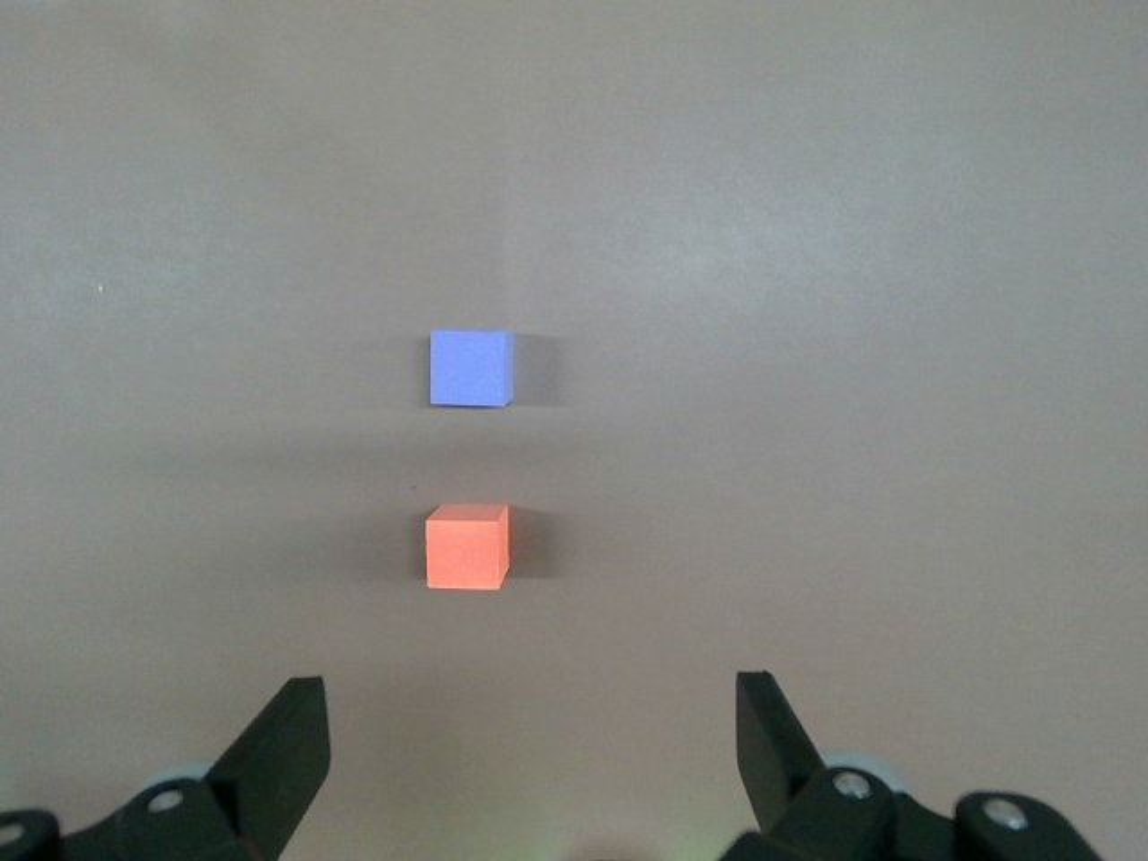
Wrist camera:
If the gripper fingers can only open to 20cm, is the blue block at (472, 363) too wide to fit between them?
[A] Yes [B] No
B
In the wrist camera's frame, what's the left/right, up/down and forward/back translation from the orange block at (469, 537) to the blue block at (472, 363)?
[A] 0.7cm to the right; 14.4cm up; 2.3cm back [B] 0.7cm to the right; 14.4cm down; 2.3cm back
A
